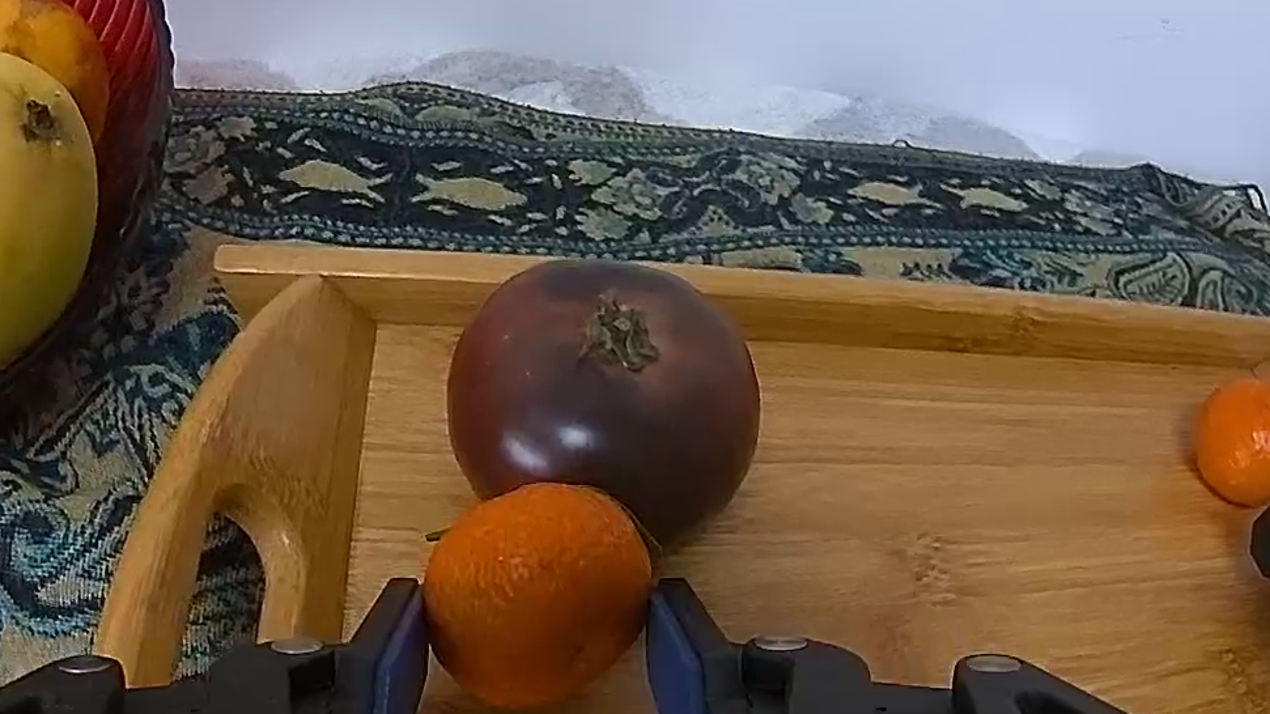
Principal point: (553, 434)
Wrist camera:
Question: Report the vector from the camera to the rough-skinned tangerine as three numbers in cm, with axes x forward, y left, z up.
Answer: (13.6, 0.1, -3.2)

